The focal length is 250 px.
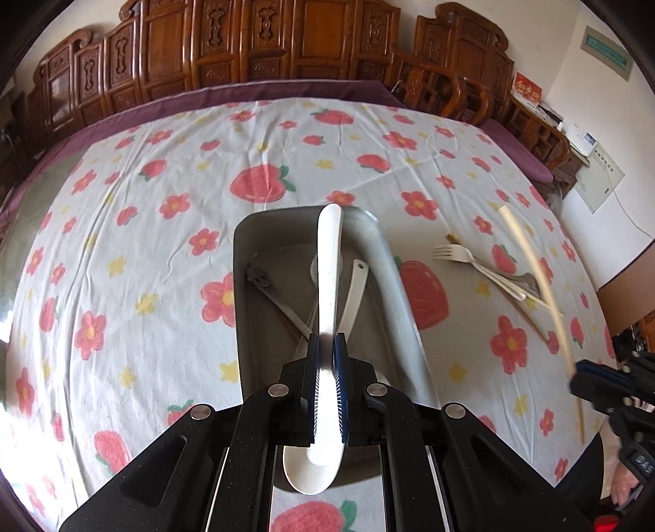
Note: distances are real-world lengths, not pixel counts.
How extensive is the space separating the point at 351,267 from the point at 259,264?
8.9 cm

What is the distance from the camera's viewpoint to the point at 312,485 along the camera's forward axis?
11.1 cm

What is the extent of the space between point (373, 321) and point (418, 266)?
87mm

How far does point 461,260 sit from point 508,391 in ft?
0.525

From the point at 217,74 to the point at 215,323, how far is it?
1142 mm

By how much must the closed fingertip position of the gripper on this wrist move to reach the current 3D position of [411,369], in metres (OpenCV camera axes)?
(0.064, 0.034, 0.045)

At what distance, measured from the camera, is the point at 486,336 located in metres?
0.229

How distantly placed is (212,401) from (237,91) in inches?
40.06

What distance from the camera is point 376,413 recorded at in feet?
0.239

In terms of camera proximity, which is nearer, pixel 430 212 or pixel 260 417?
pixel 260 417

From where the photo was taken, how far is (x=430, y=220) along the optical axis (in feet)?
0.989

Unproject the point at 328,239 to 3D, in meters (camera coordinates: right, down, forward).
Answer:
(0.001, -0.018, 0.115)

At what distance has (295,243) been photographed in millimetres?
245

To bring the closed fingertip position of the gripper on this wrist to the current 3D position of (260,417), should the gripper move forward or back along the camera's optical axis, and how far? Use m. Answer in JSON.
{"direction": "back", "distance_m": 0.064}

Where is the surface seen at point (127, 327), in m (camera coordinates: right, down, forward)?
(-0.195, 0.048, 0.185)

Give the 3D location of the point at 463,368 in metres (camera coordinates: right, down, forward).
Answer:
(0.133, 0.087, 0.209)

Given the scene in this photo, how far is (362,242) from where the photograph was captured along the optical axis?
0.240 meters

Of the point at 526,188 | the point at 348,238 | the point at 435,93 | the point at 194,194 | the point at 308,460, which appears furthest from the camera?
the point at 435,93

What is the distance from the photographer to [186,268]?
0.743ft

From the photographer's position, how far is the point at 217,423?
0.067 m

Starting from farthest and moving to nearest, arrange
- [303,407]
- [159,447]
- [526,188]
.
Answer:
[526,188], [303,407], [159,447]

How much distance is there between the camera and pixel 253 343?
0.653 ft

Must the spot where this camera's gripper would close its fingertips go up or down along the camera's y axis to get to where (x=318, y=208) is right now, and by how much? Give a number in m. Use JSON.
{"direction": "up", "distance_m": 0.095}

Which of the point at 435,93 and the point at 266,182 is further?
the point at 435,93

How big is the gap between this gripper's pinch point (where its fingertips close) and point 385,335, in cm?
10.3

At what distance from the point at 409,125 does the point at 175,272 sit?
0.519 meters

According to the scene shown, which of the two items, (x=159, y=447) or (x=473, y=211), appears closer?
(x=159, y=447)
